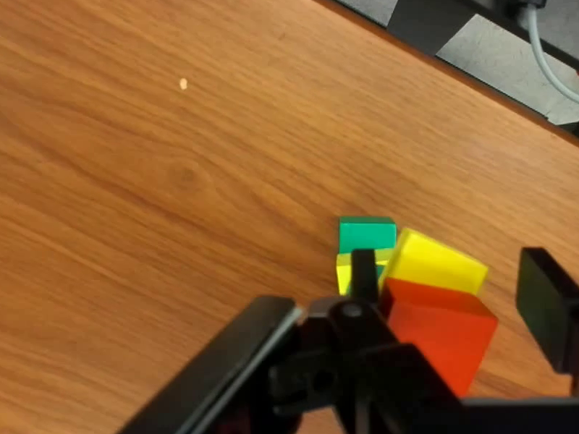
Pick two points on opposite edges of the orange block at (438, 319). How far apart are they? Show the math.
Physical size ≈ 3.5 cm
Edges: (395, 278), (481, 360)
Size in the image = √((481 − 395)² + (360 − 278)²) = 119 px
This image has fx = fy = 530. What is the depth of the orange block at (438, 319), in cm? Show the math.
Depth = focal length × physical size ÷ size in the image = 530 × 3.5 ÷ 119 = 15.6 cm
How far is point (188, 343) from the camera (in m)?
0.311
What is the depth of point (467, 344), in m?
0.151
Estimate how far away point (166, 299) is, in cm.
30.8
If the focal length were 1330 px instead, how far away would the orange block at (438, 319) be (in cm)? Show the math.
Depth = focal length × physical size ÷ size in the image = 1330 × 3.5 ÷ 119 = 39.1 cm
